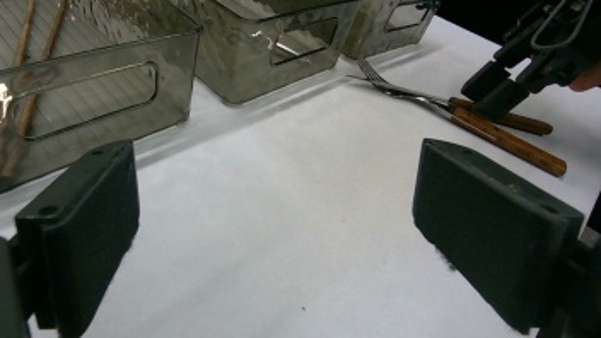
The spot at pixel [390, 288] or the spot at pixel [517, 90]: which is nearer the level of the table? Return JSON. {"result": "spot at pixel [390, 288]"}
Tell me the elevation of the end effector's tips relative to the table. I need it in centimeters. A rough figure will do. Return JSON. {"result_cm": 11}
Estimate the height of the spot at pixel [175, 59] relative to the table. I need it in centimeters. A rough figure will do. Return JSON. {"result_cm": 6}
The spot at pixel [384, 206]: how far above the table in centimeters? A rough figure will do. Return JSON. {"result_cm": 0}
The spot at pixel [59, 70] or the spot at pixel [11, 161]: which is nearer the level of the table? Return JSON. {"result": "spot at pixel [11, 161]"}
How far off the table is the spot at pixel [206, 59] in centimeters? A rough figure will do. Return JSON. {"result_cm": 3}
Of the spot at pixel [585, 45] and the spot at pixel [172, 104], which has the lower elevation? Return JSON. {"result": "spot at pixel [172, 104]"}
